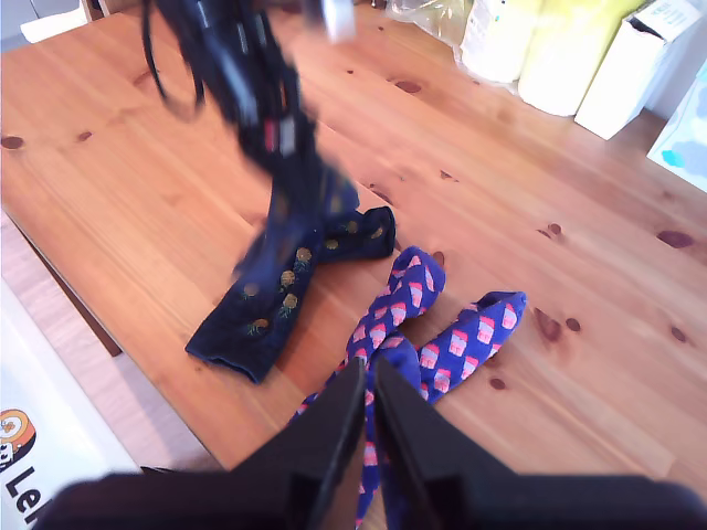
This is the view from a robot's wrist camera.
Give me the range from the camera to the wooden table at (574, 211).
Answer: In this image, the depth of the wooden table at (574, 211) is roughly 23.7 inches.
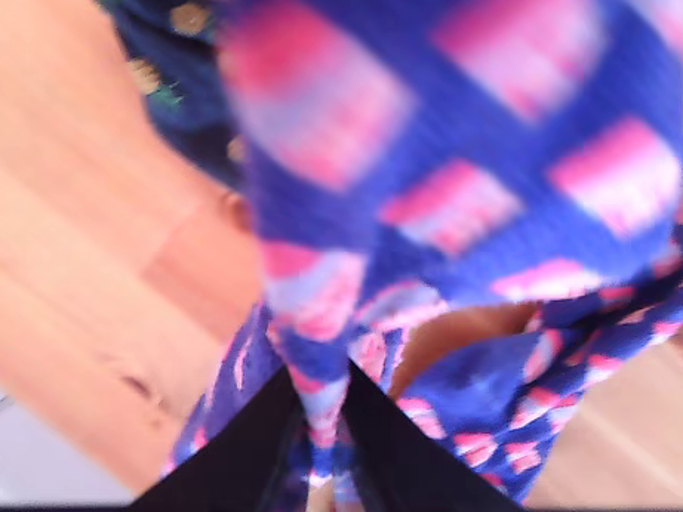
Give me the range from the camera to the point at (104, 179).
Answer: In this image, the depth of the point at (104, 179) is roughly 12.1 inches.
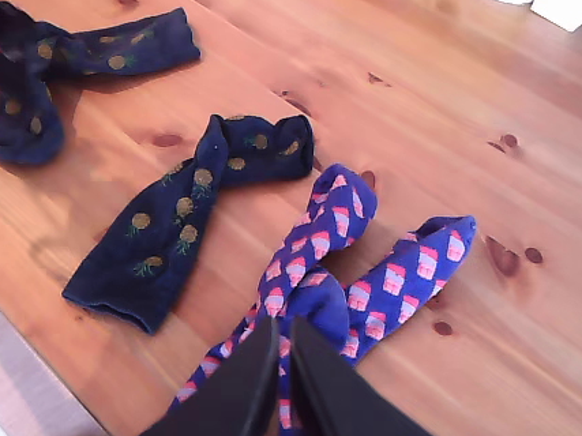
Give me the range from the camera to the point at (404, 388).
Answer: In this image, the depth of the point at (404, 388) is roughly 17.5 inches.
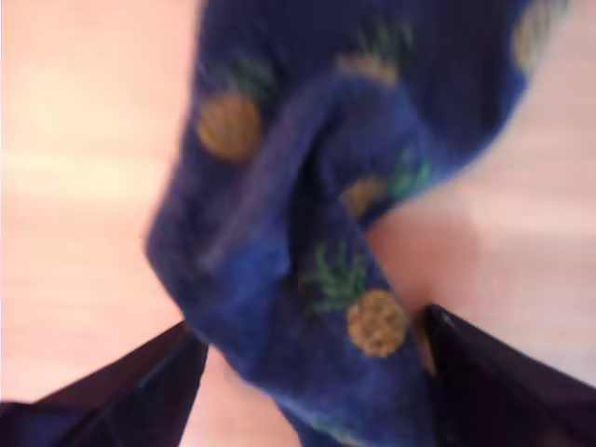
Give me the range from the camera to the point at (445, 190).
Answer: In this image, the depth of the point at (445, 190) is roughly 4.8 inches.
